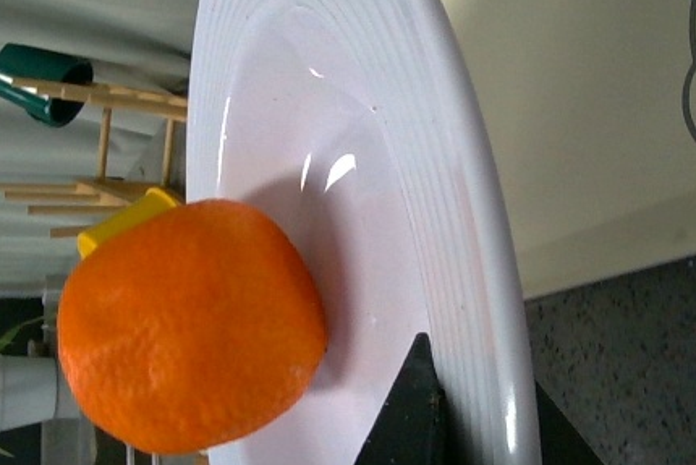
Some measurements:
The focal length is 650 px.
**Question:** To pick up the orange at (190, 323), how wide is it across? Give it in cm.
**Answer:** About 6.3cm.

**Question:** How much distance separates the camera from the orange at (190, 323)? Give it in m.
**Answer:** About 0.151m.

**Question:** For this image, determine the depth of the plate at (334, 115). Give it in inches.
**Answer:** About 6.5in.

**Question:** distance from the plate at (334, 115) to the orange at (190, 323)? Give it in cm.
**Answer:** About 6.2cm.

